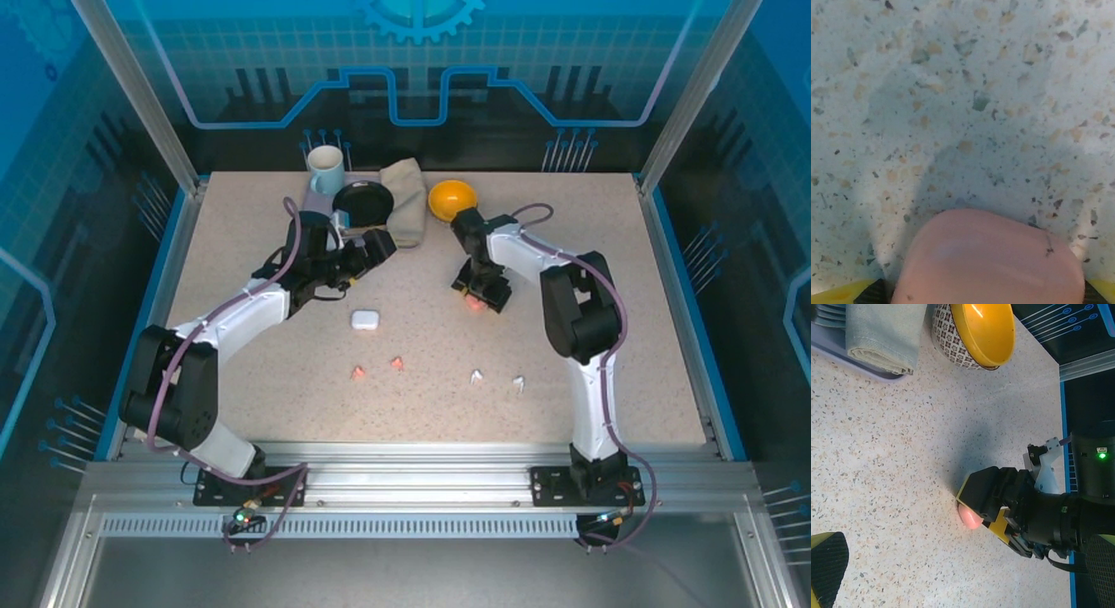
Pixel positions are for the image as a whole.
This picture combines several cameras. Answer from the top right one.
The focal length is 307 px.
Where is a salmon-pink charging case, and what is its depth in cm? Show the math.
Pixel: (982, 295)
Edges: (895, 287), (1085, 287)
Apparent size = 1085 - 895 = 190 px
True size ≈ 4.8 cm
Depth = focal length * true size / apparent size = 307 * 4.8 / 190 = 7.8 cm
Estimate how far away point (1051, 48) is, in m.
0.068
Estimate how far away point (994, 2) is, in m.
0.065
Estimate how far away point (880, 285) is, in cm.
8.8
